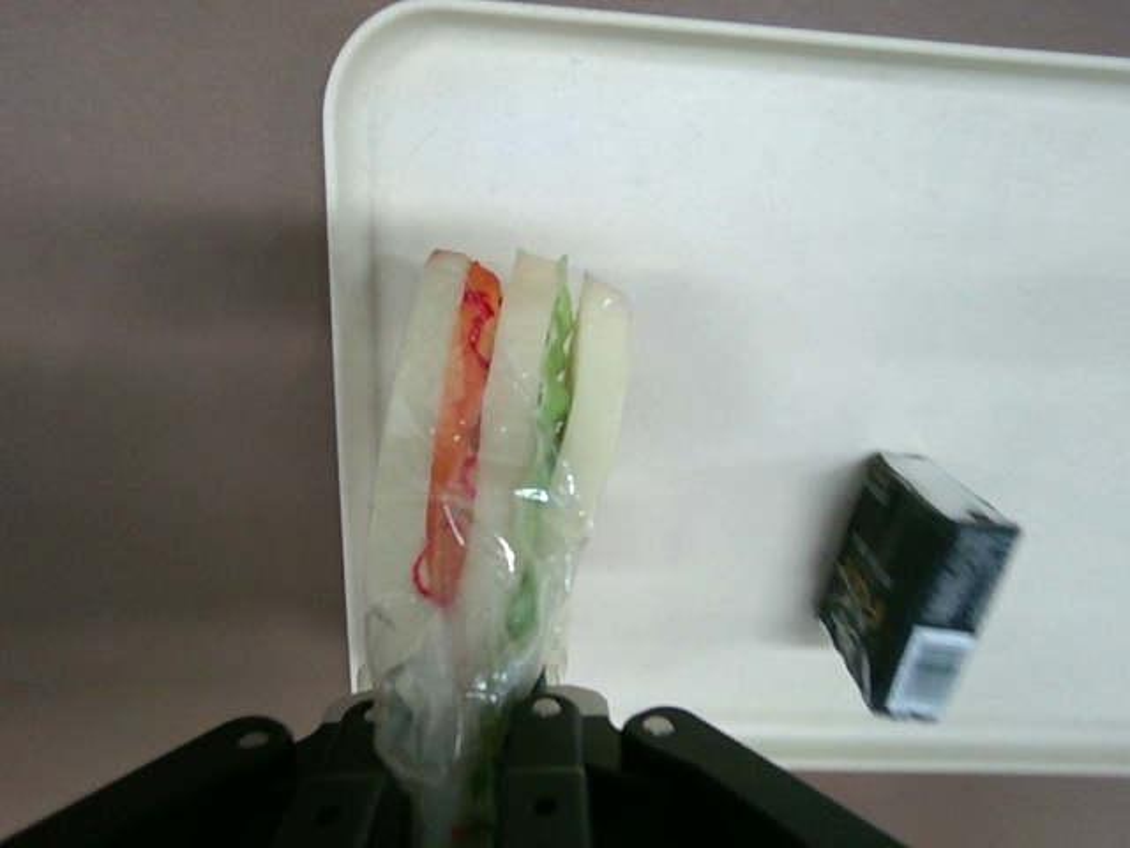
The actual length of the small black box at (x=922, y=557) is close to 8.2 centimeters.
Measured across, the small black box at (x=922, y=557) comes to 5.2 centimeters.
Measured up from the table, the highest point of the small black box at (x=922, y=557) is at 5.4 centimeters.
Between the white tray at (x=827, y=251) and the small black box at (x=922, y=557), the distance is 10.5 centimeters.
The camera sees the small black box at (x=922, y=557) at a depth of 21.8 centimeters.
